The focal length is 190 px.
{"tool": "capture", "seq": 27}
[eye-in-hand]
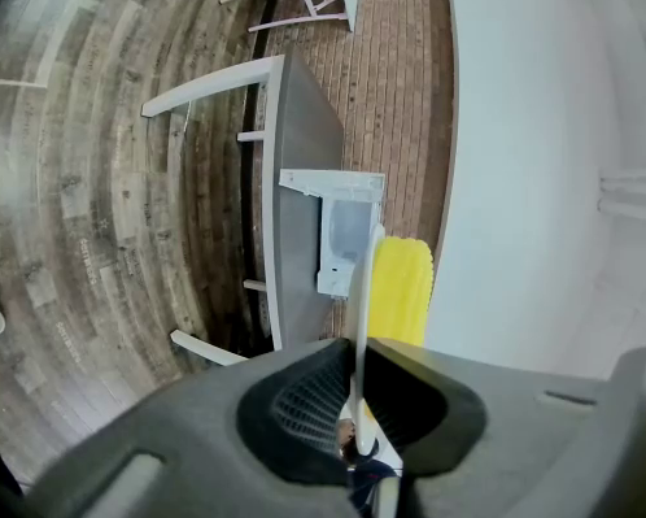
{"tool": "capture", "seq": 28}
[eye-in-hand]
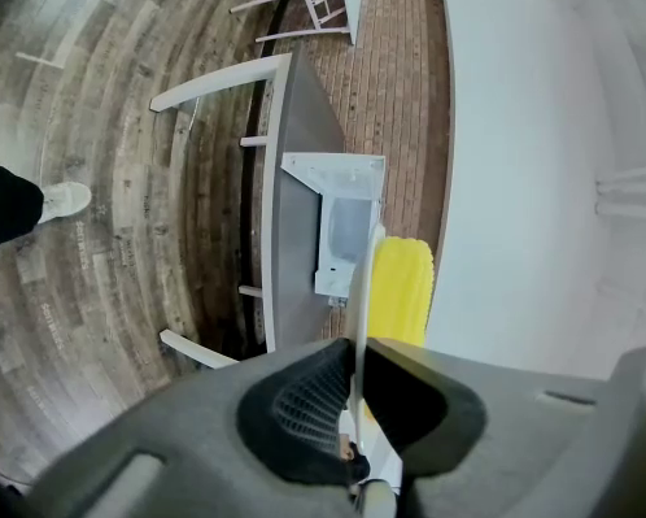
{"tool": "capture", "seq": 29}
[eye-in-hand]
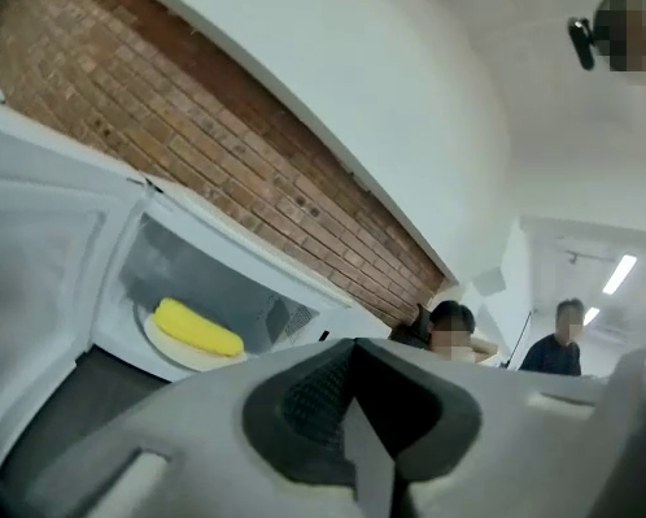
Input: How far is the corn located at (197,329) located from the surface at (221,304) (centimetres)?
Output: 16 centimetres
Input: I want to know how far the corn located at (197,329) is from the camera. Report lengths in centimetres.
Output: 28 centimetres
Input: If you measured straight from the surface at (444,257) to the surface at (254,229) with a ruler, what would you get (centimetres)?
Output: 99 centimetres
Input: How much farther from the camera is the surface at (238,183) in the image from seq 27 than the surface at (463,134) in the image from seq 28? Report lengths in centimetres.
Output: 47 centimetres
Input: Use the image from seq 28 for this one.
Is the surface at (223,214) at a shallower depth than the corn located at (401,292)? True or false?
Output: false
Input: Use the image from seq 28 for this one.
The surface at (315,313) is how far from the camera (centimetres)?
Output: 95 centimetres
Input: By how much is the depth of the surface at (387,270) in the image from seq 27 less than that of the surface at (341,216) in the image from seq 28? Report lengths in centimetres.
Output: 67 centimetres
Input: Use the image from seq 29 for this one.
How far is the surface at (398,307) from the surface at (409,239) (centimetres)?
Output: 41 centimetres
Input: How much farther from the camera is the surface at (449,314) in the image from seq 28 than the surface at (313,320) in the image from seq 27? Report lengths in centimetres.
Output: 18 centimetres
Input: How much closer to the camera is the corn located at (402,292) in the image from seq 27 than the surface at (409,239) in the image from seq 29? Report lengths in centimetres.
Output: 86 centimetres
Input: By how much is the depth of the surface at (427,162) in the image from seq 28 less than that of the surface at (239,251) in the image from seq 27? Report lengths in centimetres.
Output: 41 centimetres
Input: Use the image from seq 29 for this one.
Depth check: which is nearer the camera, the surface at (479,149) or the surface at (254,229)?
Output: the surface at (254,229)
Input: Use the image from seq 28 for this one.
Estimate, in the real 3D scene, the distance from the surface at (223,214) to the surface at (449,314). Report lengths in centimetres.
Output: 161 centimetres
